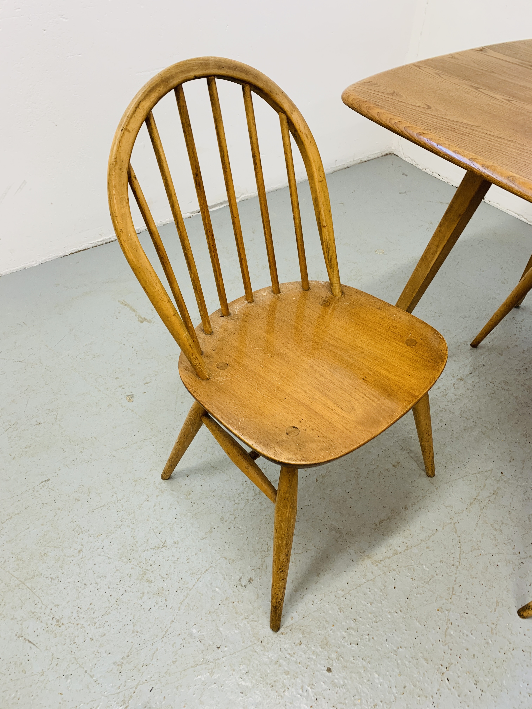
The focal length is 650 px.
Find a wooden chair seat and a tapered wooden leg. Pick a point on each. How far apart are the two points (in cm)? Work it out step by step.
Wooden chair seat: pixel (313, 370), depth ≈ 102.7 cm
Tapered wooden leg: pixel (282, 539), depth ≈ 100.4 cm
Offset across the image ≈ 26.7 cm
Depth offset = 102.7 − 100.4 = 2.3 cm
Distance = √(offset across the image² + depth offset²) = √(26.7² + 2.3²) = 26.8 cm
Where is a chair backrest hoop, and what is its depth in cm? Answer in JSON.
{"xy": [124, 159], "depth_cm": 87.6}
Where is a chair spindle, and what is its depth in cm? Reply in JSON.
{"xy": [201, 197], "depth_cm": 101.3}
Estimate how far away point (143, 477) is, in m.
1.333
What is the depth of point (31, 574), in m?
1.184
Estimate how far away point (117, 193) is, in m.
0.875
